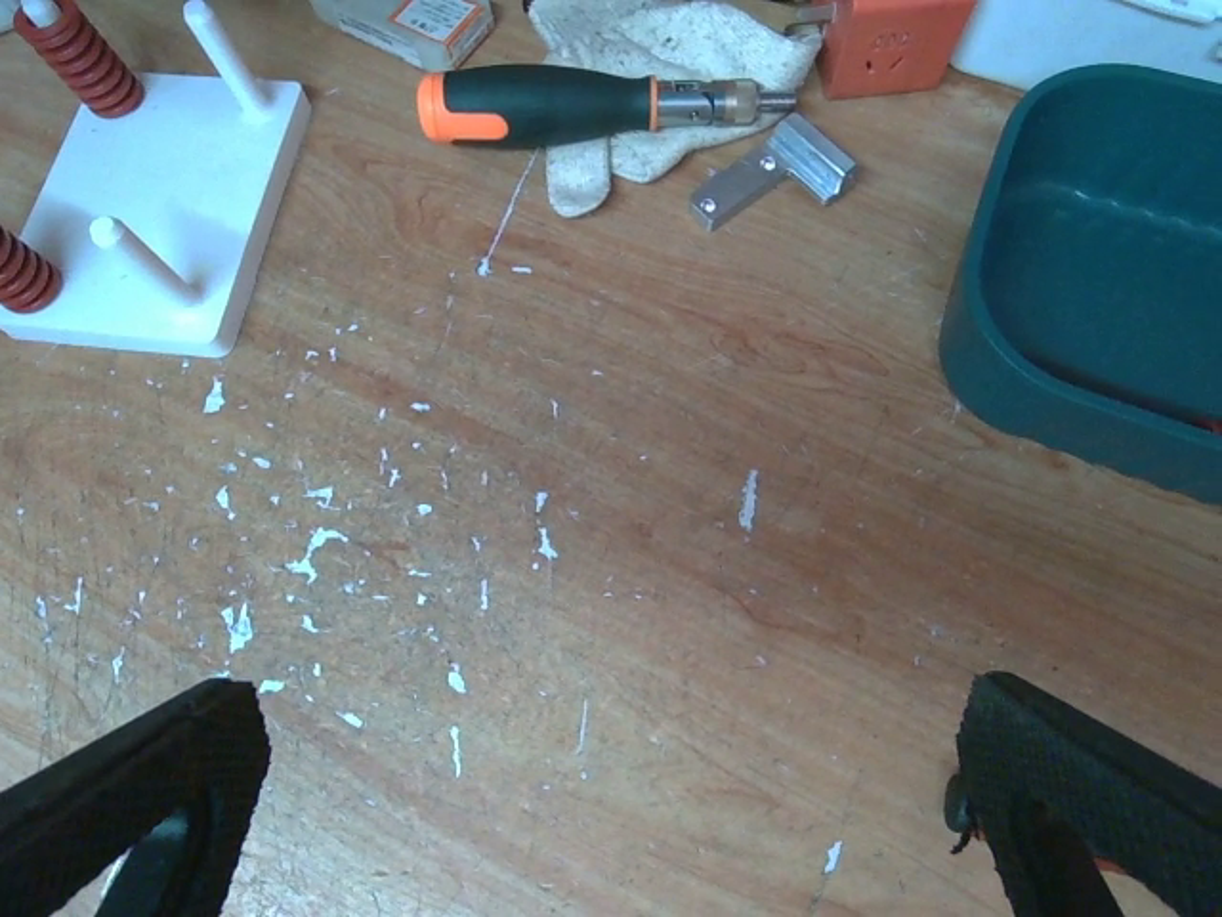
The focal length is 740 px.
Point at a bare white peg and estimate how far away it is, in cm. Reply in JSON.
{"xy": [107, 230], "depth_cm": 29.5}
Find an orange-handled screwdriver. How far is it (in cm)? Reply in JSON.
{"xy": [510, 106], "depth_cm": 35.5}
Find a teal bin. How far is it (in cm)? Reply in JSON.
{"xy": [1079, 344], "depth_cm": 33.5}
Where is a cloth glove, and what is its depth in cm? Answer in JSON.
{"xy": [669, 39], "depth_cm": 39.0}
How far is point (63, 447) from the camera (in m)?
0.345
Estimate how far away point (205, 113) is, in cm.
39.1
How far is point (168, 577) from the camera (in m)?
0.322
